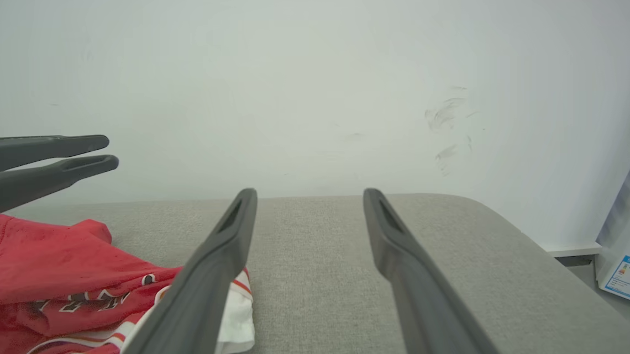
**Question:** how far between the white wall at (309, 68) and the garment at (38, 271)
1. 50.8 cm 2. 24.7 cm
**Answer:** 1

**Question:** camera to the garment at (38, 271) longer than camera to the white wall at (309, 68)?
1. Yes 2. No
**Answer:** 2

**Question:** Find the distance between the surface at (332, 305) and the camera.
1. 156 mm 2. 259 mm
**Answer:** 2

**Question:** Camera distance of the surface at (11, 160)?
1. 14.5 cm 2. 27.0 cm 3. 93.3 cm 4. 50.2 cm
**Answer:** 1

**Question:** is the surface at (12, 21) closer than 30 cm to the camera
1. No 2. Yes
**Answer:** 1

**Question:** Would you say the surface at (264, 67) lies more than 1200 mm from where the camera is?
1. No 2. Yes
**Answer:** 1

